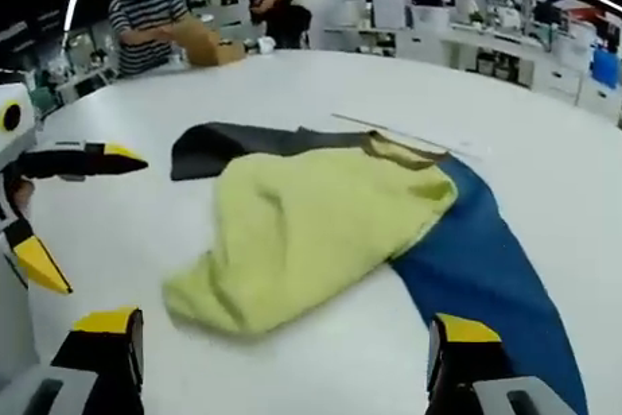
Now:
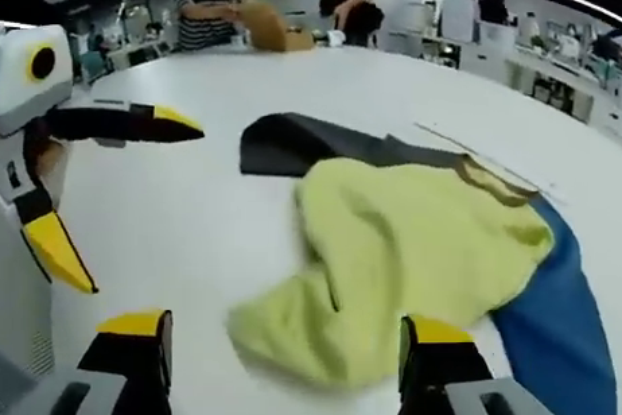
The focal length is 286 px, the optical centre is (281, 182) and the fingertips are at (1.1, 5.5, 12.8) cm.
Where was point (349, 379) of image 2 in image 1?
[252, 327]
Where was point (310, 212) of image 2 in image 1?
[222, 203]
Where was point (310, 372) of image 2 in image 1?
[223, 325]
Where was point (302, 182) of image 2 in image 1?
[218, 180]
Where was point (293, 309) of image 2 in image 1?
[208, 278]
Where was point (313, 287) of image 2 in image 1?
[222, 260]
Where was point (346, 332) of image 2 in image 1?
[247, 291]
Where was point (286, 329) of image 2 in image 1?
[203, 294]
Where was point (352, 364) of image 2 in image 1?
[251, 313]
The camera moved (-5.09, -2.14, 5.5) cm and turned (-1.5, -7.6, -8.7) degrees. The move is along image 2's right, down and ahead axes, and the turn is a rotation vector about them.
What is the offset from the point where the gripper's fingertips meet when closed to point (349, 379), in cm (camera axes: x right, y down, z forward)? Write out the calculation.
In image 1: (252, 327)
Lens distortion: too large to triangulate
Estimated depth ≈ 13.5 cm
Right of the camera ≈ 4.0 cm
Down from the camera ≈ 11.5 cm
Offset = (right, down, depth) - fingertips = (4.0, 11.5, 13.5) - (1.1, 5.5, 12.8) = (2.9, 6.0, 0.7) cm
Between the fingers? no
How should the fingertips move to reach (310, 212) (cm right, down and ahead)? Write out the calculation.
In image 1: (222, 203)
Lens distortion: small
With the camera's turn undone = (222, 203) rotated by (1.5, 7.6, 8.7) degrees = (259, 189)
Parallax in x = 259 - 310 = -51 px
Pixels from centre = 259 - 281 = -22 px
Depth = (focal length · move right - pixels from centre · move ahead) / parallax = (286 · (-5.09) - (-22) · 5.5) / (-51) = (-1455.74 - (-121)) / (-51) = -1334.74 / (-51) = 26.2 cm
Right of the camera = (x - centre x) · depth / focal length = (310 - 281) · 26.2 / 286 = 2.7 cm
Down from the camera = (y - centre y) · depth / focal length = (212 - 182) · 26.2 / 286 = 2.7 cm
Offset = (right, down, depth) - fingertips = (2.7, 2.7, 26.2) - (1.1, 5.5, 12.8) = (1.6, -2.8, 13.4) cm
Between the fingers? no
